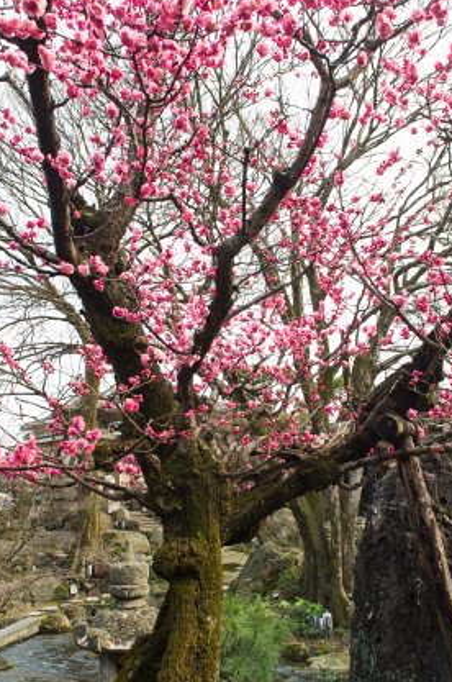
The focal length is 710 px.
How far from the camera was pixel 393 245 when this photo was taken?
783cm

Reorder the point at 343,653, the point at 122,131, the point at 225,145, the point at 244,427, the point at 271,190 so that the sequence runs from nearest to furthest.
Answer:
1. the point at 271,190
2. the point at 122,131
3. the point at 244,427
4. the point at 225,145
5. the point at 343,653

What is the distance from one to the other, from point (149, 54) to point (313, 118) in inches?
38.1

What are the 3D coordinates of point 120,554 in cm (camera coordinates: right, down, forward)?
(-292, 592, 1936)

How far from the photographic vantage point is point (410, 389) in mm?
4815

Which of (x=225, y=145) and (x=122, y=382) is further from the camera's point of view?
(x=225, y=145)

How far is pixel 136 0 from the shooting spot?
4.31m

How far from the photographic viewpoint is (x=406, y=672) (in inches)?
244

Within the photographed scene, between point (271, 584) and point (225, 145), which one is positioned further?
point (271, 584)

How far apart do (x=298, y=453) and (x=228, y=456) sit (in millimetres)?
819

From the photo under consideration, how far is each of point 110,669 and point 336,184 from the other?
192 inches

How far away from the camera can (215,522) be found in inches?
166

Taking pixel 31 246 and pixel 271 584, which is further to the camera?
pixel 271 584

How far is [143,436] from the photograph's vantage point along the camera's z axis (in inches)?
170

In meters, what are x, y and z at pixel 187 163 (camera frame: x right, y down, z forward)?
(-0.32, -1.44, 5.92)

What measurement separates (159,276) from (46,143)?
4205 millimetres

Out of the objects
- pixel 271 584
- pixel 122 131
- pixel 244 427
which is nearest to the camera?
pixel 122 131

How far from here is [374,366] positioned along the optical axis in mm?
11374

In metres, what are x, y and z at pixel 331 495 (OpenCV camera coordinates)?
(2.07, 3.04, 13.86)

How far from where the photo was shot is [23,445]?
3.82 meters

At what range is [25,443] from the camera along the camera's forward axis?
389 cm

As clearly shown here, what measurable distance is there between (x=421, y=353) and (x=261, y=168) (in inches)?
142

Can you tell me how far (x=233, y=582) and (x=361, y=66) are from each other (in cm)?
1540
